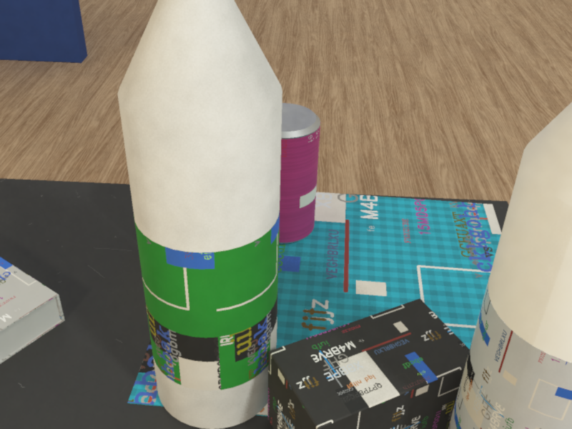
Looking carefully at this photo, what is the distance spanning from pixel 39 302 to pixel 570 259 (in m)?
0.393

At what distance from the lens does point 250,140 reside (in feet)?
1.057

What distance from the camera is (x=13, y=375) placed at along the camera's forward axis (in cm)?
47.4

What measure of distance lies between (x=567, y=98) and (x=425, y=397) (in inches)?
93.79

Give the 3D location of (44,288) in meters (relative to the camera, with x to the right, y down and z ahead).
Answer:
(-0.195, 0.060, 0.511)

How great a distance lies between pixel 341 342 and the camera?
16.33 inches

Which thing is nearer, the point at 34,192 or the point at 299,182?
the point at 299,182

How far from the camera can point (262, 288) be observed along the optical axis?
1.270 ft

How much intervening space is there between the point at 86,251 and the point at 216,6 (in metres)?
0.360

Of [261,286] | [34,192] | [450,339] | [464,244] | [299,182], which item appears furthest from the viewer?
[34,192]

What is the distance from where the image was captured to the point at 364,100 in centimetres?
241.2

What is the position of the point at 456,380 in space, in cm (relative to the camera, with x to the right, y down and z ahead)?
(10.9, 10.6, 40.4)

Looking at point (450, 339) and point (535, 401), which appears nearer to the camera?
point (535, 401)

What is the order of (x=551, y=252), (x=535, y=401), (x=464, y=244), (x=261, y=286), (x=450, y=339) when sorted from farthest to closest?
(x=464, y=244)
(x=450, y=339)
(x=261, y=286)
(x=535, y=401)
(x=551, y=252)

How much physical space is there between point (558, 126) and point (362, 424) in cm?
20.9

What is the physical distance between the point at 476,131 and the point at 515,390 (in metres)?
2.021

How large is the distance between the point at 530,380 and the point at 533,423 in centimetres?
2.8

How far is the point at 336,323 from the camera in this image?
1.727 feet

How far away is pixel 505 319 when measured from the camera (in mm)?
310

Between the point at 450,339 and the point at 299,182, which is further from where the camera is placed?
the point at 299,182

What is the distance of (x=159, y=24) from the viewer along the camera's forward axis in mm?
307

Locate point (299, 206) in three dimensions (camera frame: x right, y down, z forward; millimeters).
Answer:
(13, -7, 589)

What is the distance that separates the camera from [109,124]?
7.209 feet
